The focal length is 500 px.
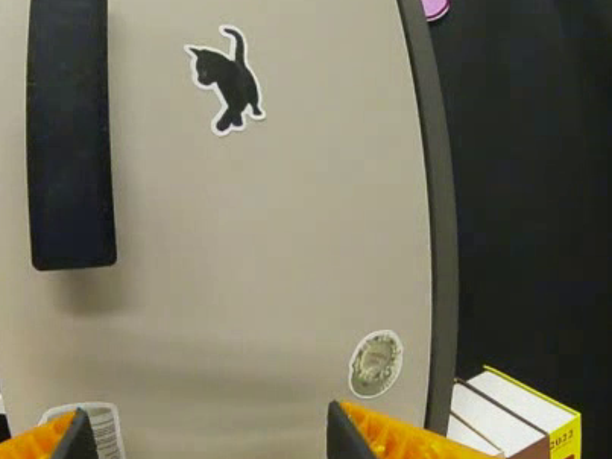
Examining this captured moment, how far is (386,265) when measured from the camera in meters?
0.286

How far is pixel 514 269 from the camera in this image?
865 millimetres

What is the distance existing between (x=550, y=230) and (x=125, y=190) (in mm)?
870

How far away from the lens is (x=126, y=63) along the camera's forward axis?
0.731ft

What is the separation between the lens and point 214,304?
24.7 centimetres

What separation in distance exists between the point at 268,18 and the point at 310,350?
0.214 metres

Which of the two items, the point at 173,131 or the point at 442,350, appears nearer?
the point at 173,131

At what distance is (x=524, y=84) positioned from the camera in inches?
34.67

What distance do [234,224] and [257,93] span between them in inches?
3.16

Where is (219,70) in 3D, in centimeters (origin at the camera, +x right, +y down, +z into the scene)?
(-4.4, -9.5, 24.2)

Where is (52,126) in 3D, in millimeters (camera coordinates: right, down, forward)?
(-104, -48, 177)

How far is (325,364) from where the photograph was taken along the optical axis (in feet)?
0.897

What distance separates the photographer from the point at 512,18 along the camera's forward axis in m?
0.887

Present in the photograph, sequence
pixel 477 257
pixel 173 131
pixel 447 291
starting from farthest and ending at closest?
1. pixel 477 257
2. pixel 447 291
3. pixel 173 131

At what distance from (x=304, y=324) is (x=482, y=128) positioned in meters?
0.731

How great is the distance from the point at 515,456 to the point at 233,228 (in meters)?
0.313

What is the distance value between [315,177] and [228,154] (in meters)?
0.050

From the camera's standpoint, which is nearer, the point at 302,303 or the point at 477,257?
the point at 302,303

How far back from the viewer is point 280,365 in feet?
0.863

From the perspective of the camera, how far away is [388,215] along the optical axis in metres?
0.285

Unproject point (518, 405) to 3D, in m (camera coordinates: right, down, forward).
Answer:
(0.210, 0.189, 0.407)

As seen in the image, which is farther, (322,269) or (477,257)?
(477,257)

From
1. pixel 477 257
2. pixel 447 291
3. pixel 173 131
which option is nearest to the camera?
pixel 173 131
